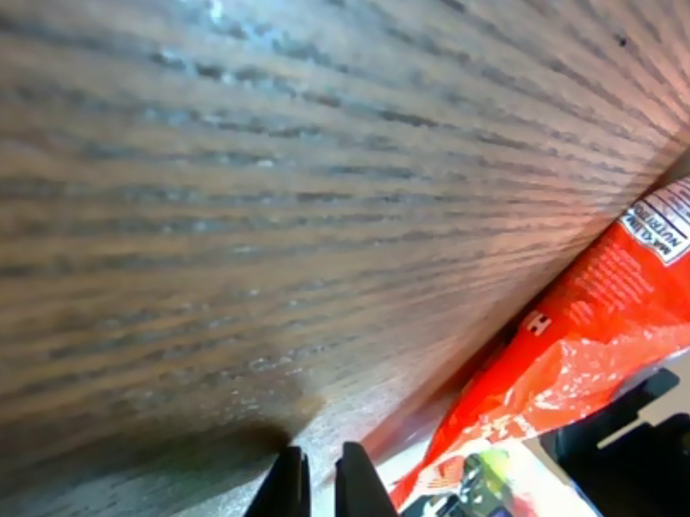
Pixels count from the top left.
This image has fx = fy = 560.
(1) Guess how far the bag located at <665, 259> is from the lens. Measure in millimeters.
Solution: Around 151 mm.
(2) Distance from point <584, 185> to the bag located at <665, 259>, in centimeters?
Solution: Around 6.2 cm.
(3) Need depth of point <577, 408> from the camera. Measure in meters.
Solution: Around 0.164 m.
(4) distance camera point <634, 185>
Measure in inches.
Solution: Around 5.6 in.
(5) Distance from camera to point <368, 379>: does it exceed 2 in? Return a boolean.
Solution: True
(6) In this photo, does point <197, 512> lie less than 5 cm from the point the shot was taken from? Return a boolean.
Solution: False
